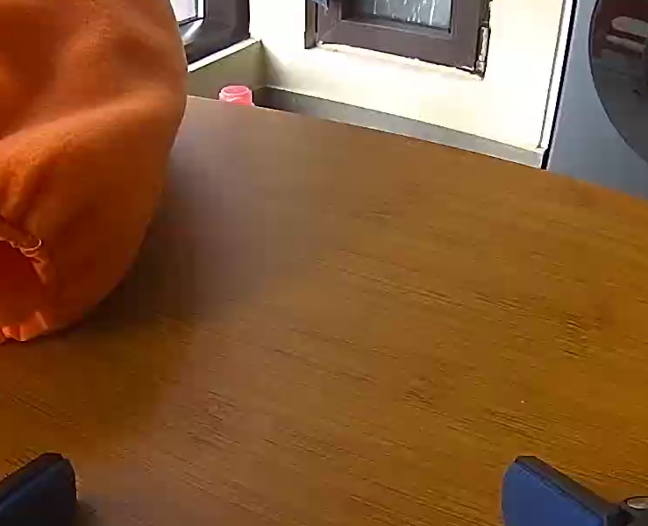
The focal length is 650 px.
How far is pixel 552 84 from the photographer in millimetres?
1337

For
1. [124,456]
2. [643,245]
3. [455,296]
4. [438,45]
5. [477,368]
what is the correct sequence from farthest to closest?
[438,45]
[643,245]
[455,296]
[477,368]
[124,456]

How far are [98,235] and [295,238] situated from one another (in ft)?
0.28

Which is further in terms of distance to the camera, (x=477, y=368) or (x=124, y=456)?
(x=477, y=368)

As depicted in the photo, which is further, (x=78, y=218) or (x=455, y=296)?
(x=455, y=296)

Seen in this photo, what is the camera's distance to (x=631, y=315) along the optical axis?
21.0 cm

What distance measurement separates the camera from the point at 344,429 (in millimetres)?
165

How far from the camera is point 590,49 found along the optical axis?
1212 mm

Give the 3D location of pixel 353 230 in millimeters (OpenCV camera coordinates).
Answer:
(11, -13, 249)

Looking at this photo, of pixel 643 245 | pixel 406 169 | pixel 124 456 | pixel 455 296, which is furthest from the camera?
pixel 406 169

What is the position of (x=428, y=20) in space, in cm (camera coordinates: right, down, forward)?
(24.8, -57.1, 145.9)

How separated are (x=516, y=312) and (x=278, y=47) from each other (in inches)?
60.31

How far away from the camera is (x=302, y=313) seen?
0.20 meters

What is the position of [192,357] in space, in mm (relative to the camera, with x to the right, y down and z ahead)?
(-38, 27, 186)

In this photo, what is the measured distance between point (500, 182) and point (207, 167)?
0.432 feet

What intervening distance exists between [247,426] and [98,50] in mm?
134

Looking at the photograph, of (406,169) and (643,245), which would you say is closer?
(643,245)

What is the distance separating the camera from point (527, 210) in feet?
0.89

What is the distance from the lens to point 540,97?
1.38m

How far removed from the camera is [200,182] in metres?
0.27

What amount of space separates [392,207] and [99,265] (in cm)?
12.7

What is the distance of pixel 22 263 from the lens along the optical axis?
0.535ft

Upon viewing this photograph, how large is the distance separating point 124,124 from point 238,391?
0.272ft
